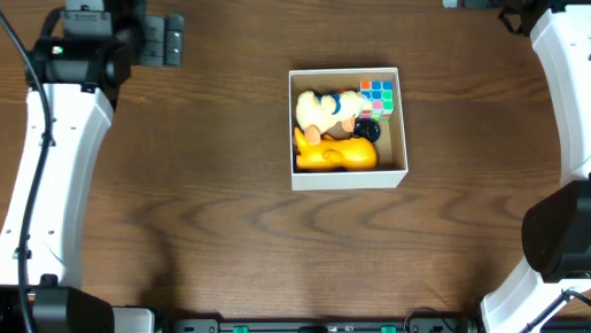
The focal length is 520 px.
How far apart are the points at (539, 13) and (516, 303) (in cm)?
32.4
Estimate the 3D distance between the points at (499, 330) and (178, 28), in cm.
55.6
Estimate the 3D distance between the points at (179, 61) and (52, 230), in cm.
33.0
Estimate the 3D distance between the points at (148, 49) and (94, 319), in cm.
34.7
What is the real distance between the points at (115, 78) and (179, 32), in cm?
19.5
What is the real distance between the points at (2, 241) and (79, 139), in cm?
10.2
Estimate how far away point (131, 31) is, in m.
0.611
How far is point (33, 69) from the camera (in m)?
0.482
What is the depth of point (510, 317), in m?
0.619
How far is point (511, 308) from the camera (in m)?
0.615
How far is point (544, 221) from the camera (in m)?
0.489
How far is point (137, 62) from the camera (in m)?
0.673
